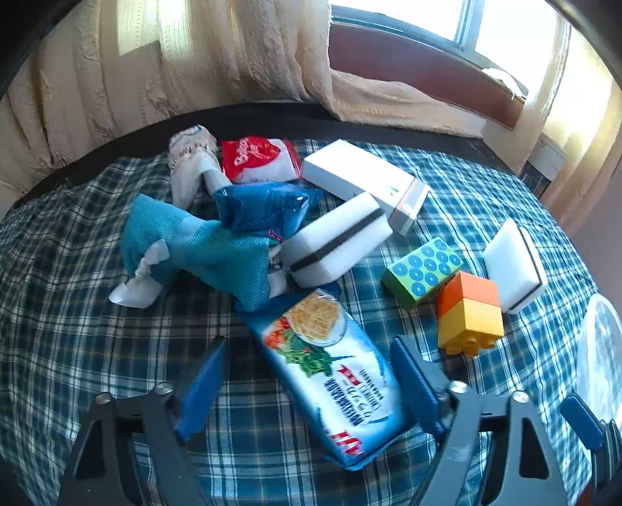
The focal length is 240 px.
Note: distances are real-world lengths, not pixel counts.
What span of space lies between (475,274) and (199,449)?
220 millimetres

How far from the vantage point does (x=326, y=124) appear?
0.280 m

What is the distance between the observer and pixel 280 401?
0.351 ft

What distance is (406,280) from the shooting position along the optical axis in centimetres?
13.6

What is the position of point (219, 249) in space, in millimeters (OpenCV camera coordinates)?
(-44, -11, 108)

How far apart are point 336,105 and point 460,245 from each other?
245 mm

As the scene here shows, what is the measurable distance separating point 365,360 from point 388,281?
0.064 meters

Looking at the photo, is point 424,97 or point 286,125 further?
point 424,97

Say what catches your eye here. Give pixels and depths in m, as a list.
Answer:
- green dotted block (421, 270): 0.141 m
- white sponge (334, 241): 0.109 m
- blue bag (260, 206): 0.108 m
- blue cracker packet (331, 369): 0.093 m
- white box (361, 179): 0.175 m
- teal cloth (201, 249): 0.110 m

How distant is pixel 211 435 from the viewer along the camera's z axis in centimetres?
9.2

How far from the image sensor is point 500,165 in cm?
31.3

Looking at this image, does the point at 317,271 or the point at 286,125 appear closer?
the point at 317,271

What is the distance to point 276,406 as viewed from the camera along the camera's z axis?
0.106 meters

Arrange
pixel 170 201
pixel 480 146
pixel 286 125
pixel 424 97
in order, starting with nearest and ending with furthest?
1. pixel 170 201
2. pixel 286 125
3. pixel 424 97
4. pixel 480 146

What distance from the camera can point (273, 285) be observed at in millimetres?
113

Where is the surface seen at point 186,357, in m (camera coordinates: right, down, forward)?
(-0.070, 0.046, 0.114)

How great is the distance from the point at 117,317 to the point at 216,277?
8.7 centimetres

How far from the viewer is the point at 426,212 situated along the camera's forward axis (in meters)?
0.196
